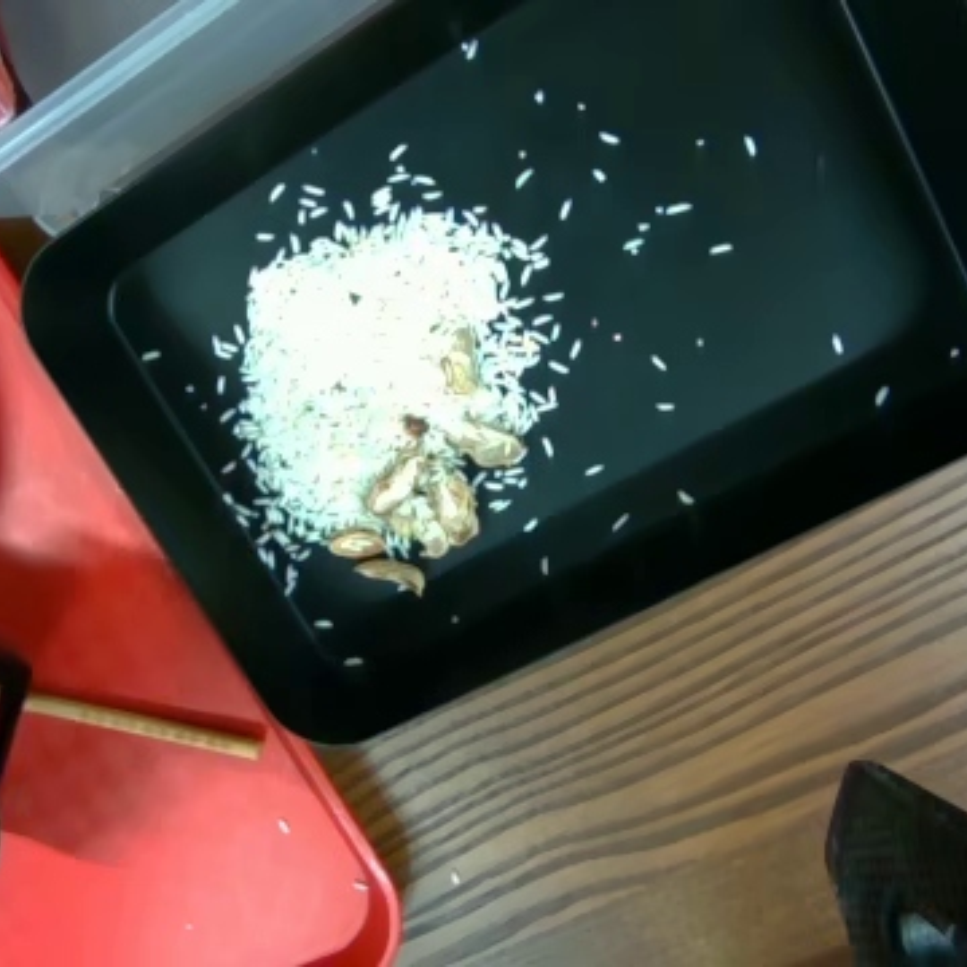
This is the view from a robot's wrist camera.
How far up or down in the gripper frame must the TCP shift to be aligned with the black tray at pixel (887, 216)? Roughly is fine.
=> 4 centimeters up
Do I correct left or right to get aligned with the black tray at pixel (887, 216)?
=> right
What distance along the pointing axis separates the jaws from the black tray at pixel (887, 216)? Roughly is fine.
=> 20 centimeters
